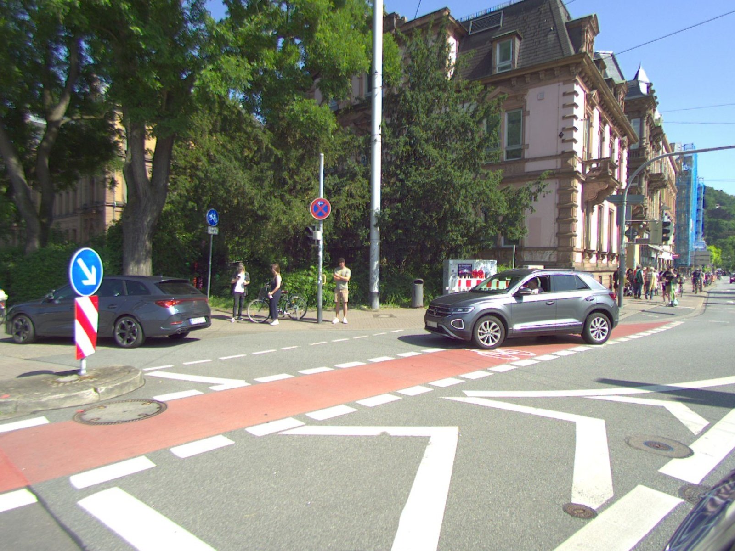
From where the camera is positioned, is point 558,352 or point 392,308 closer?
point 558,352

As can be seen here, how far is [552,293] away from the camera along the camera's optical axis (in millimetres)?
9395

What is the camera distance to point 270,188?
51.9ft

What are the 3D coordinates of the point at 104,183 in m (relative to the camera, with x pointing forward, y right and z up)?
(25.63, -15.06, 5.08)

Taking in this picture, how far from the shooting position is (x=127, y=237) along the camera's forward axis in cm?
1602

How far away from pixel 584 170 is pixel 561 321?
1418 centimetres

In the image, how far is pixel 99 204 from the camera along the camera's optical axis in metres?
41.2

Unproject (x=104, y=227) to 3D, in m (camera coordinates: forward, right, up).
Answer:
(18.60, -10.91, 1.91)

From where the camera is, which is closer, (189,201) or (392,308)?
(392,308)

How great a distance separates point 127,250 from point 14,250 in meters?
6.96

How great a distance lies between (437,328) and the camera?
9.48 metres

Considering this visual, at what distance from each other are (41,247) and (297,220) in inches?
482

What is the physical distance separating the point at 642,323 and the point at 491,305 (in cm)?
754

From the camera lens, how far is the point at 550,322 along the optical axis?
930 cm

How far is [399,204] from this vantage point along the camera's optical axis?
15.2 metres

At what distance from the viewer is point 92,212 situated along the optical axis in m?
41.3

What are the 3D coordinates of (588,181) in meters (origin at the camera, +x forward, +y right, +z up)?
(21.05, 10.05, 4.13)

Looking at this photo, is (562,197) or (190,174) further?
(190,174)

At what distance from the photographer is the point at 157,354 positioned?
844 cm

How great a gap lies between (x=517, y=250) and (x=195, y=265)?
1520cm

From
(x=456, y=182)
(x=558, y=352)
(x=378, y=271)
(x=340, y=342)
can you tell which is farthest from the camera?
(x=378, y=271)

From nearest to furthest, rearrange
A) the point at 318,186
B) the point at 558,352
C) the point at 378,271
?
1. the point at 558,352
2. the point at 318,186
3. the point at 378,271

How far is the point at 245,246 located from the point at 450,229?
24.0 feet
